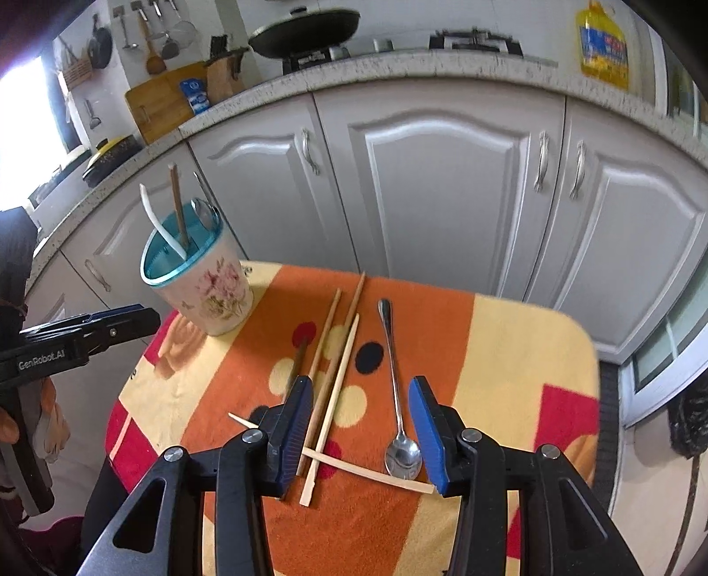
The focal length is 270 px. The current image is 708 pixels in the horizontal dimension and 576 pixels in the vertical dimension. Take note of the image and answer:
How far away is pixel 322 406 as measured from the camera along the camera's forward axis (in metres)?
0.241

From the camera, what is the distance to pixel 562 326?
23.6cm

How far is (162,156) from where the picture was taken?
20.07 inches

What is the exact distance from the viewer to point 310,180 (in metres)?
0.563

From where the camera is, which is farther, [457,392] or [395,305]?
[395,305]

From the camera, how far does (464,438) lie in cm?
7.5

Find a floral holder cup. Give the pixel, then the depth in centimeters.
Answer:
(212,292), 27.5 centimeters

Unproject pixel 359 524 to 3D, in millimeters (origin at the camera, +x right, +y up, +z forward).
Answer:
(3, -168, 170)

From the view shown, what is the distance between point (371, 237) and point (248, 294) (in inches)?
15.22

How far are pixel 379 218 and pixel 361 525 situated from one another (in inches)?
22.29

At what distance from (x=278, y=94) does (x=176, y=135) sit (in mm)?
375

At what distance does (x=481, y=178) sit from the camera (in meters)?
0.409

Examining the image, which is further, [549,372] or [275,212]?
[275,212]

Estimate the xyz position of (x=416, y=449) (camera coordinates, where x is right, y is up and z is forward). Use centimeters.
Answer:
(4.8, -10.9, 19.7)

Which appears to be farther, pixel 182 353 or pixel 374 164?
pixel 374 164

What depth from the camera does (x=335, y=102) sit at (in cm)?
38.8

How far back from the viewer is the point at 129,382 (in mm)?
309

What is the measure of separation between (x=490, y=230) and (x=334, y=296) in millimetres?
367

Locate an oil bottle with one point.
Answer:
[604, 44]

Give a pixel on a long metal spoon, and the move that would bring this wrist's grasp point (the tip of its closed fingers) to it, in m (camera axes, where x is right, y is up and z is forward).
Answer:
(393, 367), offset (0.034, -0.014, 0.122)
